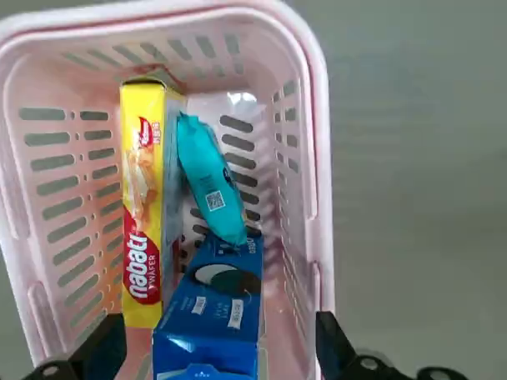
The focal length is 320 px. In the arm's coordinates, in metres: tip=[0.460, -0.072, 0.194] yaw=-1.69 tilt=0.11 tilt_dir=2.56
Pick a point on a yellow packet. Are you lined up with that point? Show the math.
Yellow packet: at (150, 106)
Where the gripper would land: (239, 229)
Offset right in the image ~ -0.059 m
Offset up in the image ~ 0.105 m
Image right, in the arm's axes = (cos(yaw), sin(yaw)) = (cos(-1.69), sin(-1.69)) = (-0.119, -0.993)
Image up, in the arm's axes = (-sin(yaw), cos(yaw)) = (0.993, -0.119)
Move = offset right * image right + offset up * image up = -0.059 * (-0.119, -0.993) + 0.105 * (0.993, -0.119) = (0.111, 0.046) m
Target = tip + move = (0.460, -0.072) + (0.111, 0.046) = (0.571, -0.026) m
Length of the move = sqrt(0.111**2 + 0.046**2) = 0.120 m
Lined up (within 0.02 m)? 0.120 >= 0.02, so no
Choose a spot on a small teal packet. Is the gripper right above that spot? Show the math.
Small teal packet: at (217, 195)
Where the gripper would land: (239, 229)
Offset right in the image ~ -0.020 m
Offset up in the image ~ 0.031 m
Image right, in the arm's axes = (cos(yaw), sin(yaw)) = (cos(-1.69), sin(-1.69)) = (-0.119, -0.993)
Image up, in the arm's axes = (-sin(yaw), cos(yaw)) = (0.993, -0.119)
Move = offset right * image right + offset up * image up = -0.020 * (-0.119, -0.993) + 0.031 * (0.993, -0.119) = (0.033, 0.016) m
Target = tip + move = (0.460, -0.072) + (0.033, 0.016) = (0.493, -0.056) m
Length of the move = sqrt(0.033**2 + 0.016**2) = 0.037 m
Lined up (within 0.02 m)? 0.037 >= 0.02, so no
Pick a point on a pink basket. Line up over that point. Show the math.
Pink basket: at (246, 62)
Where the gripper would land: (239, 229)
Offset right in the image ~ 0.008 m
Offset up in the image ~ 0.138 m
Image right, in the arm's axes = (cos(yaw), sin(yaw)) = (cos(-1.69), sin(-1.69)) = (-0.119, -0.993)
Image up, in the arm's axes = (-sin(yaw), cos(yaw)) = (0.993, -0.119)
Move = offset right * image right + offset up * image up = 0.008 * (-0.119, -0.993) + 0.138 * (0.993, -0.119) = (0.136, -0.024) m
Target = tip + move = (0.460, -0.072) + (0.136, -0.024) = (0.596, -0.096) m
Length of the move = sqrt(0.136**2 + (-0.024)**2) = 0.138 m
Lined up to begin with (within 0.02 m)? 0.138 >= 0.02, so no
